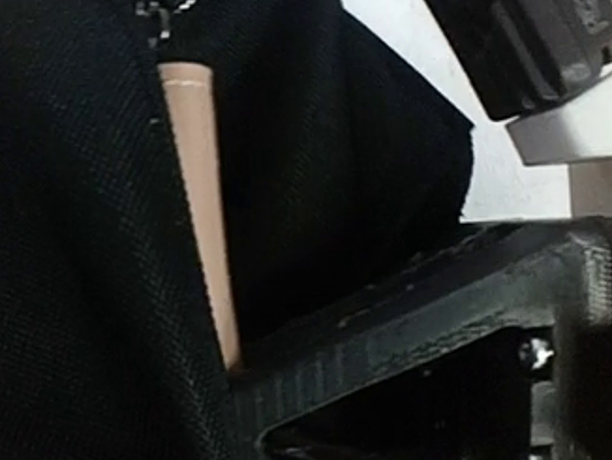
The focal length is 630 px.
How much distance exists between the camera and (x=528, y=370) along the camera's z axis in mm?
115

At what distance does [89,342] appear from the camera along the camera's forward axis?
0.115 meters

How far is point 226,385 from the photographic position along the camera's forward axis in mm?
112

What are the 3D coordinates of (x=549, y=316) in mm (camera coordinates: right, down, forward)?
(46, 16, 114)

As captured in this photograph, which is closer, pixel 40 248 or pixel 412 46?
pixel 40 248

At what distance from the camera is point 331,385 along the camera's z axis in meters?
0.116

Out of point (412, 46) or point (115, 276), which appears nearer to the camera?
point (115, 276)

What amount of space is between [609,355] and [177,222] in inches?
3.50

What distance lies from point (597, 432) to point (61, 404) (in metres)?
0.109

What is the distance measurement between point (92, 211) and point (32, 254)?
0.018m

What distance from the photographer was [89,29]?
113mm

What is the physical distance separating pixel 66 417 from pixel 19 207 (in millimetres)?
43

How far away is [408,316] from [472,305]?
1.2 cm

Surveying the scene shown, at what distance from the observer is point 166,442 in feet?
0.364

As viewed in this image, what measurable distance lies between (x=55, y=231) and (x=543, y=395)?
9.9 centimetres

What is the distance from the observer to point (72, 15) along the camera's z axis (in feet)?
0.374

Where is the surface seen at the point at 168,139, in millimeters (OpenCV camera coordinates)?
(-25, -16, 112)

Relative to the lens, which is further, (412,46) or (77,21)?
(412,46)

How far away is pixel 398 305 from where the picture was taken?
0.386 ft

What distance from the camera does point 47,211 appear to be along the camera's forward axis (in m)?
0.114

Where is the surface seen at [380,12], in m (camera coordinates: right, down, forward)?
(0.036, -0.104, 0.289)
